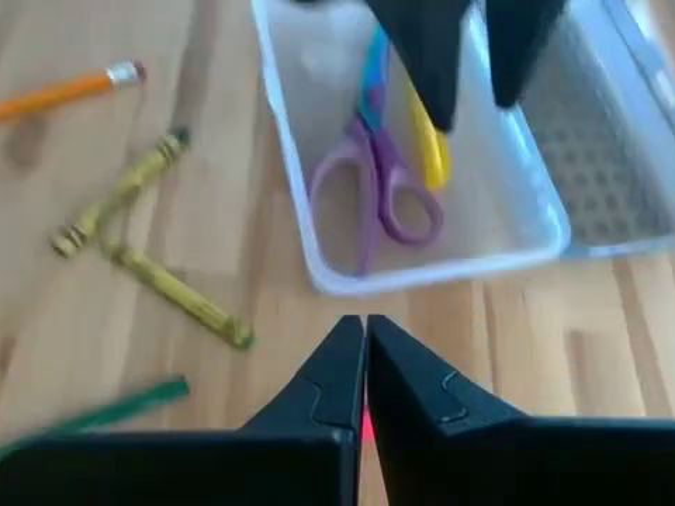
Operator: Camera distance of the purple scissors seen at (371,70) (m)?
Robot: 0.275 m.
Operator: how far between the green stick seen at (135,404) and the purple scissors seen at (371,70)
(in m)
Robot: 0.221 m.
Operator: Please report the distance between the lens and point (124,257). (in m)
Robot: 0.206 m.
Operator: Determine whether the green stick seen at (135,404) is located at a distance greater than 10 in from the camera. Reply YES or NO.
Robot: NO.
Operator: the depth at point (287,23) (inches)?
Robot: 11.2 in.
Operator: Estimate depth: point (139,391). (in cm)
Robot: 18.9 cm.
